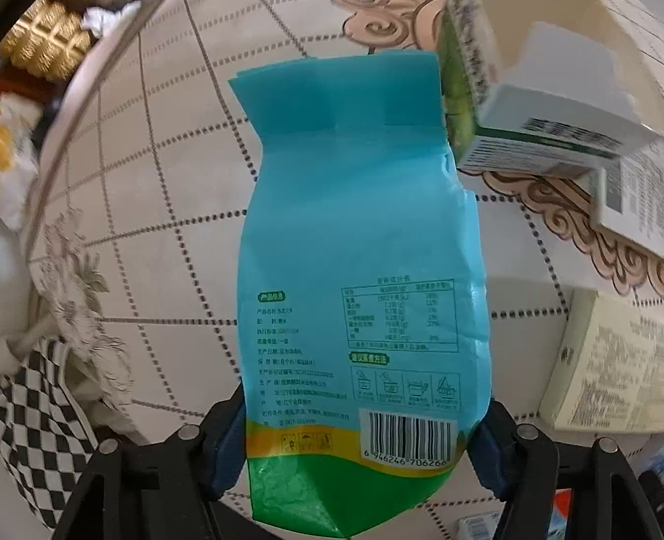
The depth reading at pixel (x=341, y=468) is 7.9 centimetres.
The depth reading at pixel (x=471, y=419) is 7.4 centimetres.
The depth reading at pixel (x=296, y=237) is 9.8 centimetres.
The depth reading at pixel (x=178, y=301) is 16.9 centimetres.
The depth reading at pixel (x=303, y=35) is 15.5 centimetres.
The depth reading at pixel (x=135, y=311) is 17.8 centimetres.
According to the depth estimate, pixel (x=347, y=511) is 7.5 centimetres from the camera.
